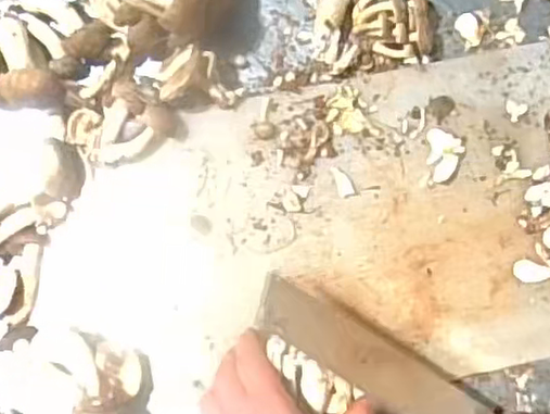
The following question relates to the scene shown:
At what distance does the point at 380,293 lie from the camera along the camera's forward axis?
0.57 m

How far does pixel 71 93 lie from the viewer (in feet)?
1.92

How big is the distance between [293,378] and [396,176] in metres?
0.18

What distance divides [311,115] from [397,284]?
0.15m

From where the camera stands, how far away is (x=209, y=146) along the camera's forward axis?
0.59m

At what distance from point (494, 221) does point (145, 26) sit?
0.32 meters

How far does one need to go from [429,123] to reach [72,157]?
29.1 centimetres

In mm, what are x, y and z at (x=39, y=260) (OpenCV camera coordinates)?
(-184, 41, 586)

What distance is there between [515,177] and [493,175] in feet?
0.06

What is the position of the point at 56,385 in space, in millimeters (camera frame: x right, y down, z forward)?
(-163, 133, 566)

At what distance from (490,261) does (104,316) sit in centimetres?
30.6

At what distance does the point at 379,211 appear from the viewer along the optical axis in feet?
1.90

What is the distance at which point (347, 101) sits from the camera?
1.932 feet

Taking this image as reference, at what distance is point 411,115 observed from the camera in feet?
1.94

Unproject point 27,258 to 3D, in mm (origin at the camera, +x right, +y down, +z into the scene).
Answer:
(-193, 39, 584)

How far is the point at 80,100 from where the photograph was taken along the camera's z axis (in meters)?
0.59

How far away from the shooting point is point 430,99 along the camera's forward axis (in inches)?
23.32

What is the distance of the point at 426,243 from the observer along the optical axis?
575mm
